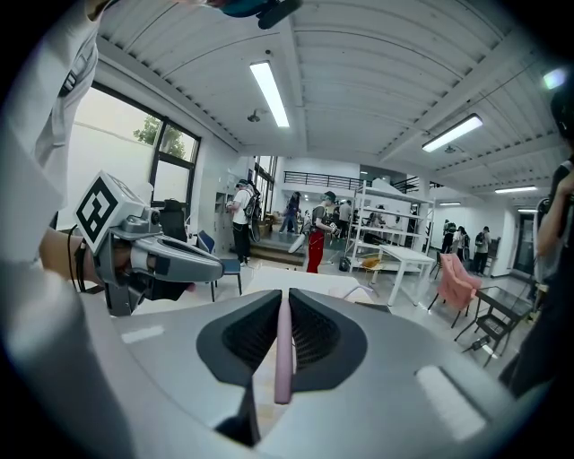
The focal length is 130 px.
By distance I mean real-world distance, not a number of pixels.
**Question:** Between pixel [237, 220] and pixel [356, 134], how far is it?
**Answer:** 2.92m.

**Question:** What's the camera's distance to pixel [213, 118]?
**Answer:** 2.13m.

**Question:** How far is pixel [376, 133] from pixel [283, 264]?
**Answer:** 3.23m.

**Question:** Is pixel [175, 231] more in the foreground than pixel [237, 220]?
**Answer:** Yes.

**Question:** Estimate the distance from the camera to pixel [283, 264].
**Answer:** 2.77m.

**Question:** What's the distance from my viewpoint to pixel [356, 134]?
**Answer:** 2.23m.

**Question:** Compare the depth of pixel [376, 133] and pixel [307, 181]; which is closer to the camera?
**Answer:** Pixel [376, 133].

